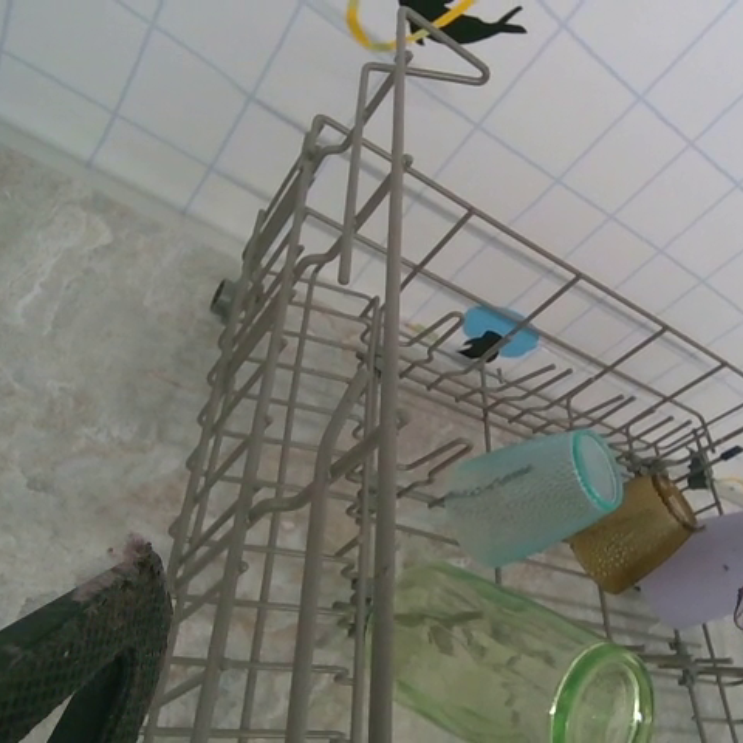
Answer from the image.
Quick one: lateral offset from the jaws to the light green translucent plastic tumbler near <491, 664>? 1.6 cm to the right
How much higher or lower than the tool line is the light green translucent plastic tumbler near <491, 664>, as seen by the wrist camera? 17.8 cm down
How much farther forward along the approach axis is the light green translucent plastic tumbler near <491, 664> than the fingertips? 11.9 cm
